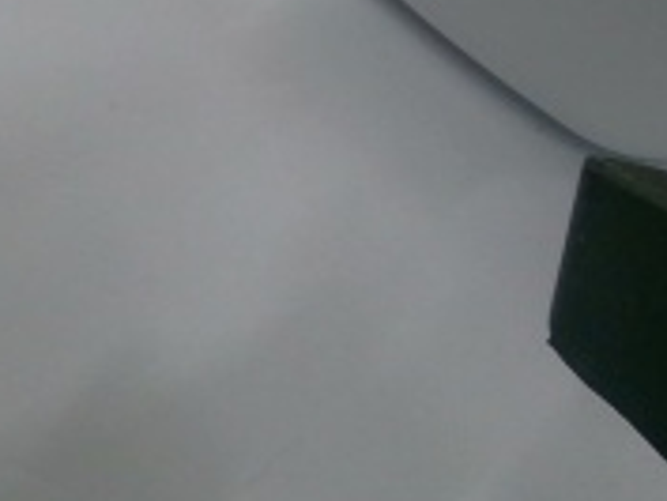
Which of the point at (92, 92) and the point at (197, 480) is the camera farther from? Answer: point at (92, 92)
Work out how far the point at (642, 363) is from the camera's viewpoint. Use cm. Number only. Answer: 9.5
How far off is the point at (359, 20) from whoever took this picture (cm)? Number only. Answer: 19.8
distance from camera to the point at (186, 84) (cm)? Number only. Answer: 17.6
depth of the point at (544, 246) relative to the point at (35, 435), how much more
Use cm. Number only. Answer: 4.4
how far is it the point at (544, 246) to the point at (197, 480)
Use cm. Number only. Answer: 8.4
